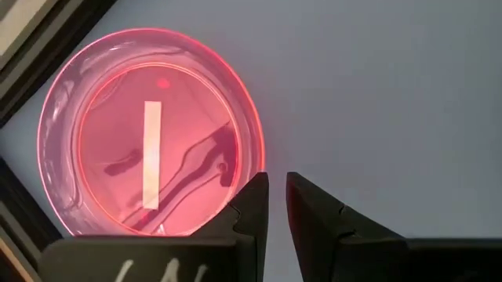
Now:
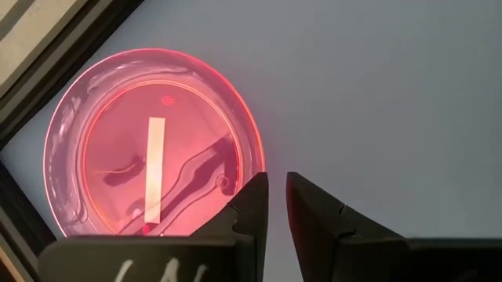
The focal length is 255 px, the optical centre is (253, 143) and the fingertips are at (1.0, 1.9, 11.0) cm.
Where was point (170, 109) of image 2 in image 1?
[166, 92]
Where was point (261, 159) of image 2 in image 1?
[261, 149]
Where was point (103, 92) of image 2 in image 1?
[96, 75]
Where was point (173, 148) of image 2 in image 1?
[170, 135]
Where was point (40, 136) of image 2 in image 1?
[34, 119]
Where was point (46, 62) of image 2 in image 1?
[37, 41]
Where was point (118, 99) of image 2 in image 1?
[112, 82]
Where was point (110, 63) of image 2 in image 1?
[104, 44]
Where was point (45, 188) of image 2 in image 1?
[40, 173]
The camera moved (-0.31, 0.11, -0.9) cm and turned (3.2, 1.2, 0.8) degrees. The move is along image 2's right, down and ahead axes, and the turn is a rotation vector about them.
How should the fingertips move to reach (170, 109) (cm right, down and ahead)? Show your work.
In image 1: (166, 92)
Lens distortion: small
With the camera's turn undone = (166, 92) rotated by (-3.2, -1.2, -0.8) degrees = (160, 108)
Disparity in x = 160 - 170 = -10 px
Pixels from centre = 160 - 253 = -93 px
Depth = (focal length * move right - pixels from centre * move ahead) / disparity = (255 * (-0.31) - (-93) * (-0.9)) / (-10) = (-79.05 - 83.7) / (-10) = -162.75 / (-10) = 16.3 cm
Right of the camera = (x - centre x) * depth / focal length = (170 - 253) * 16.3 / 255 = -5.3 cm
Down from the camera = (y - centre y) * depth / focal length = (109 - 143) * 16.3 / 255 = -2.2 cm
Offset = (right, down, depth) - fingertips = (-5.3, -2.2, 16.3) - (1.0, 1.9, 11.0) = (-6.3, -4.1, 5.3) cm
Is that point where the fingertips would close? no
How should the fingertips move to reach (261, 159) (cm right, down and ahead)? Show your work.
In image 1: (261, 149)
Lens distortion: small
With the camera's turn undone = (261, 149) rotated by (-3.2, -1.2, -0.8) degrees = (256, 163)
Disparity in x = 256 - 261 = -5 px, too small to triangulate
Depth by eye ≈ 16.4 cm
Right of the camera = (x - centre x) * depth / focal length = (261 - 253) * 16.4 / 255 = 0.5 cm
Down from the camera = (y - centre y) * depth / focal length = (159 - 143) * 16.4 / 255 = 1.0 cm
Offset = (right, down, depth) - fingertips = (0.5, 1.0, 16.4) - (1.0, 1.9, 11.0) = (-0.5, -0.9, 5.4) cm
Is that point where the fingertips would close? no
